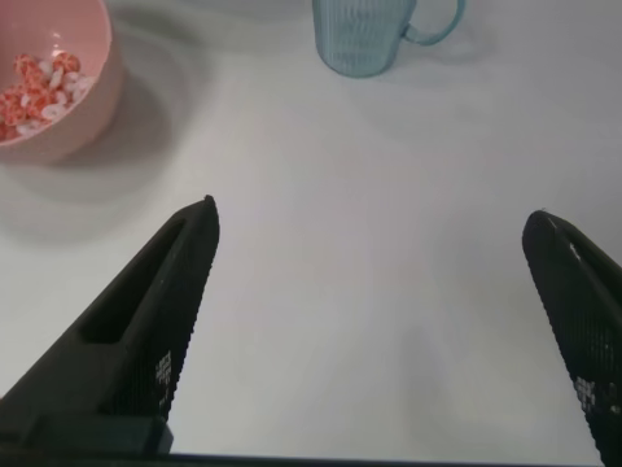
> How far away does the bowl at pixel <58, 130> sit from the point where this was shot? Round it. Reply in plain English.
The bowl at pixel <58, 130> sits about 0.26 meters away.
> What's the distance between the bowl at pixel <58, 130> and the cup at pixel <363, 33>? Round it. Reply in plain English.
0.21 meters
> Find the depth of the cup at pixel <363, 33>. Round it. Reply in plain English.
Approximately 0.30 meters.
